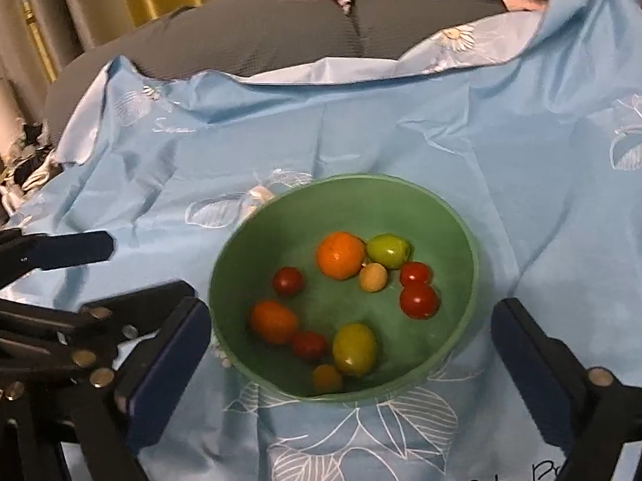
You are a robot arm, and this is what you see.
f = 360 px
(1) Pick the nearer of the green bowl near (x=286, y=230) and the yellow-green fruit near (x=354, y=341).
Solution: It's the yellow-green fruit.
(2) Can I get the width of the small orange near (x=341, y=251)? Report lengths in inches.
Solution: My estimate is 1.7 in.
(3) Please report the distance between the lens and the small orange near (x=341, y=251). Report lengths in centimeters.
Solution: 31.9 cm from the camera.
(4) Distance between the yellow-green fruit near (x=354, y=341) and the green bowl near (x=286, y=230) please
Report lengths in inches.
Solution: I'd say 5.2 in.
